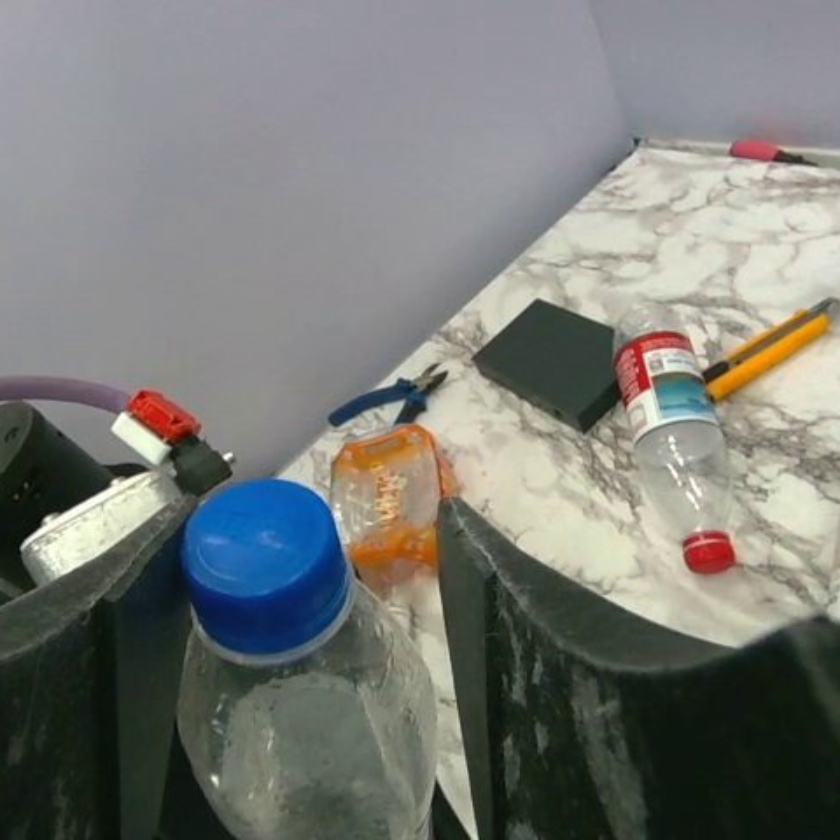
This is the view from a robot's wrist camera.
Question: Which way could the blue-capped bottle at (307, 713) slide in the image and risk hitting the red cap at (707, 552), right or left?
Answer: Right.

Question: To stop the blue-capped bottle at (307, 713) from being pushed sideways into the red cap at (707, 552), which side of the blue-capped bottle at (307, 713) should a stopper go on, right or left, as the camera sees it?
Answer: Right.

Question: Suppose a cable pulls the red cap at (707, 552) and the blue cap at (265, 564) toward the lens at the same speed. Does the red cap at (707, 552) arrive first?
Answer: No.

Question: Would the blue cap at (265, 564) need a longer hook than the red cap at (707, 552) to pull it in to the camera?
Answer: No.

